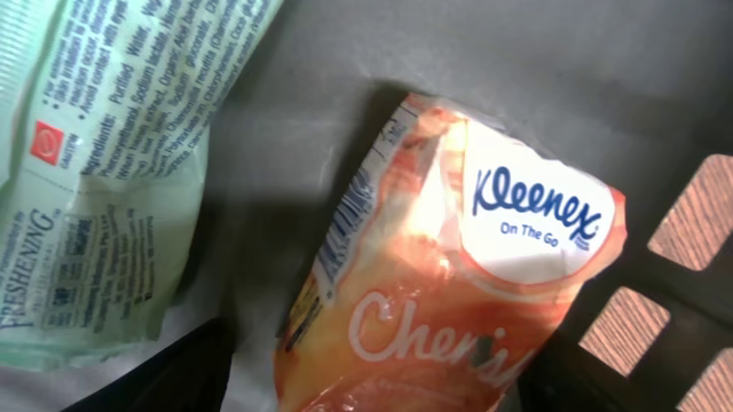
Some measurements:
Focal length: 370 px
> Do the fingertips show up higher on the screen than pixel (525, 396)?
Yes
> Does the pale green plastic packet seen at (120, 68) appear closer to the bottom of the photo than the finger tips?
No
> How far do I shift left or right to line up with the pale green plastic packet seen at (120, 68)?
Left: 3.6 cm
